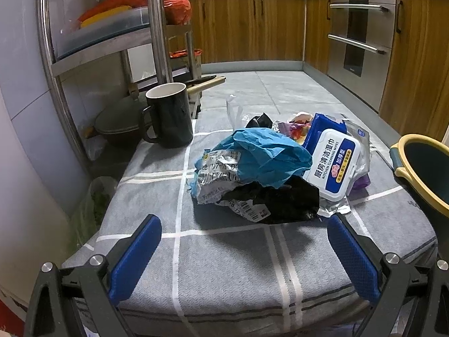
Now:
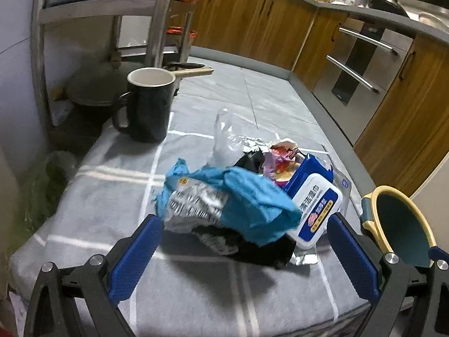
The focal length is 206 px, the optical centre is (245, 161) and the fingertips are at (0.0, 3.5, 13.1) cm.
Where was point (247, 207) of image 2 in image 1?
[252, 152]
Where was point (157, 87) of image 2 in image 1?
[172, 97]
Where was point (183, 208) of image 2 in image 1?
[208, 177]
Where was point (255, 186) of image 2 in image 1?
[257, 135]
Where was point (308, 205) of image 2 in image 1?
[328, 158]
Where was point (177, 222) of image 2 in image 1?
[206, 194]
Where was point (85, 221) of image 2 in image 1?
[129, 218]
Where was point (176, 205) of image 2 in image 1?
[202, 177]
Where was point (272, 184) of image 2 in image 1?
[274, 132]
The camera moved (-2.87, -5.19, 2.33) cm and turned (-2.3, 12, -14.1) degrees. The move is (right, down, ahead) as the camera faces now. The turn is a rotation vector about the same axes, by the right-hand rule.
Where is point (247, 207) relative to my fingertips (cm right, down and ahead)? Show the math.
Match in image 1: (252, 152)
Lens distortion: small
With the camera's turn undone = (252, 152) rotated by (2.3, -12, 14.1) degrees = (212, 140)
Parallax in y = 140 − 207 = -67 px
Pixels from centre = 140 − 161 = -21 px
Depth = (focal length × move down − pixels from centre × move ahead) / parallax = (206 × (-5.19) − (-21) × 2.33) / (-67) = (-1069.14 − (-48.93)) / (-67) = -1020.21 / (-67) = 15.2 cm
Right of the camera = (x − centre x) × depth / focal length = (247 − 245) × 15.2 / 206 = 0.1 cm
Down from the camera = (y − centre y) × depth / focal length = (207 − 161) × 15.2 / 206 = 3.4 cm
From the fingertips = (right, down, depth) − fingertips = (0.1, 3.4, 15.2) − (0.0, 3.5, 13.1) = (0.1, -0.1, 2.1) cm
Is that point where the fingertips would close? no
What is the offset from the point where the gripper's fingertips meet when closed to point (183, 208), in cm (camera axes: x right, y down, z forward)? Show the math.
Match in image 1: (208, 177)
Lens distortion: small
With the camera's turn undone = (208, 177) rotated by (2.3, -12, 14.1) degrees = (160, 154)
Parallax in y = 154 − 208 = -54 px
Pixels from centre = 154 − 161 = -7 px
Depth = (focal length × move down − pixels from centre × move ahead) / parallax = (206 × (-5.19) − (-7) × 2.33) / (-54) = (-1069.14 − (-16.31)) / (-54) = -1052.83 / (-54) = 19.5 cm
Right of the camera ≈ -6.1 cm
Down from the camera ≈ 4.7 cm
From the fingertips = (right, down, depth) − fingertips = (-6.1, 4.7, 19.5) − (0.0, 3.5, 13.1) = (-6.1, 1.2, 6.4) cm
Is that point where the fingertips would close? no
